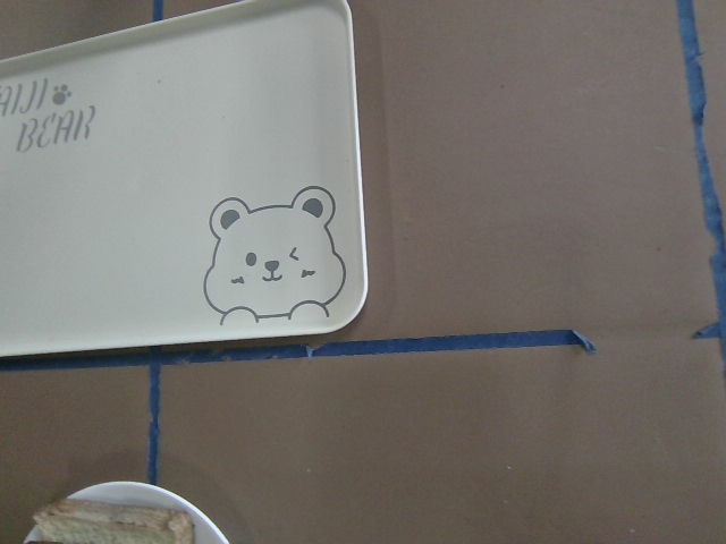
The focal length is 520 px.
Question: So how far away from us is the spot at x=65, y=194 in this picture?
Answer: About 0.45 metres

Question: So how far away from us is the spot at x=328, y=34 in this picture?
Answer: About 0.41 metres

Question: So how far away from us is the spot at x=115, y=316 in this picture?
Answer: About 0.42 metres

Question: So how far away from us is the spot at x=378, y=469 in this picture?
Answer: About 0.36 metres

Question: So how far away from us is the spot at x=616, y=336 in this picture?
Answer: About 0.33 metres

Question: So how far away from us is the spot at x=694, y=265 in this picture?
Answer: About 0.33 metres

